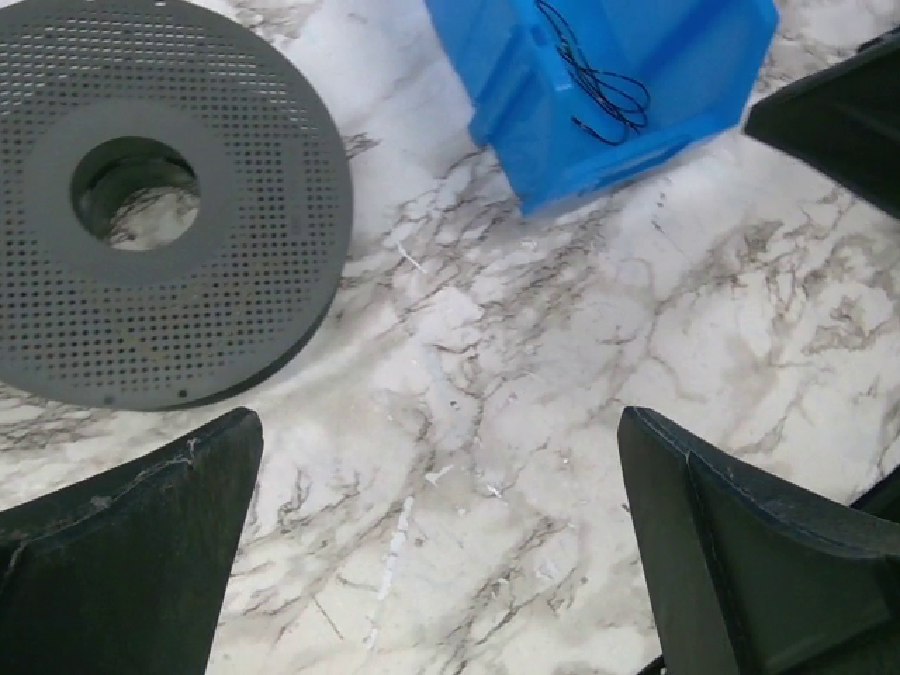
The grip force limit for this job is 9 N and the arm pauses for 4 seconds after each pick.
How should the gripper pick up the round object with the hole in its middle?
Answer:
By its rim or centre hole
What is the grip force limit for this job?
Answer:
9 N
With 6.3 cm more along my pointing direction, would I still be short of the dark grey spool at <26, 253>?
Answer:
yes
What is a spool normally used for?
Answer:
Holding wound material such as filament
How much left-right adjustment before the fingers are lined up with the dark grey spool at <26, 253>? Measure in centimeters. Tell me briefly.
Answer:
My estimate is 18.7 cm left.
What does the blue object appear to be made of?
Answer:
It seems to be made of smooth, hard plastic.
